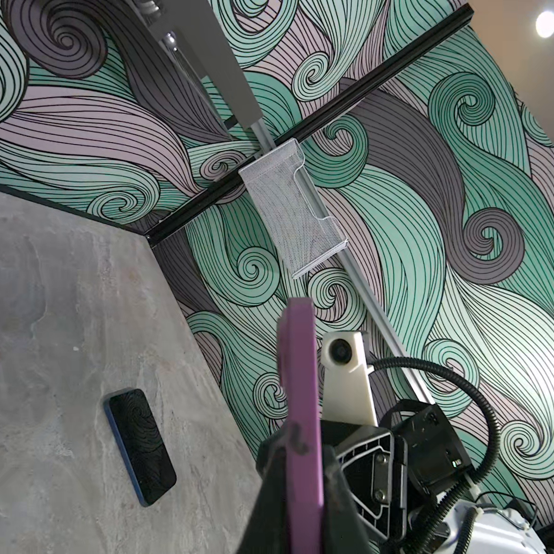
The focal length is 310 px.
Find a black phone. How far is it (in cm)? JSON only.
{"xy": [128, 411], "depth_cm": 46.0}
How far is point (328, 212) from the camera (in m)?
0.741
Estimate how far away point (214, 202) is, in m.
0.840
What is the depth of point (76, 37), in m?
0.398
